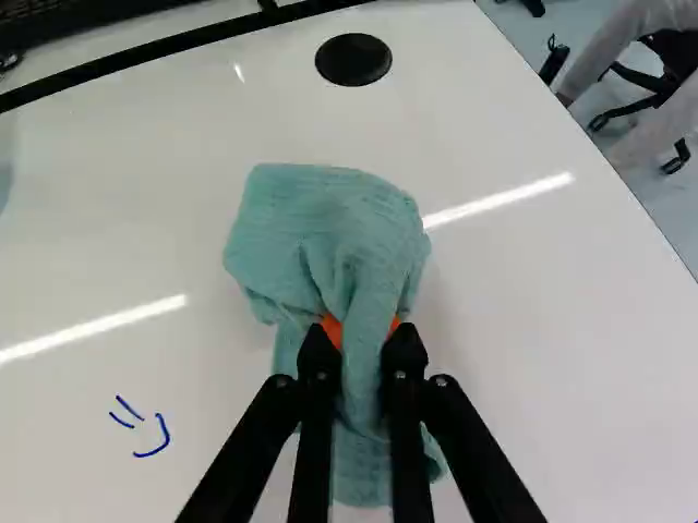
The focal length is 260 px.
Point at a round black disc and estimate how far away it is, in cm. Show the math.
Location: (354, 60)
Edge pixels: (314, 59), (392, 59)
Span in pixels = 392 − 314 = 78 px
Physical span ≈ 9.1 cm
Depth = focal length × physical span ÷ span in pixels = 260 × 9.1 ÷ 78 = 30.3 cm
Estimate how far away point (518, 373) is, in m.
0.200
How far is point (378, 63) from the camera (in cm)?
30.0
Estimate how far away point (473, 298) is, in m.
0.218
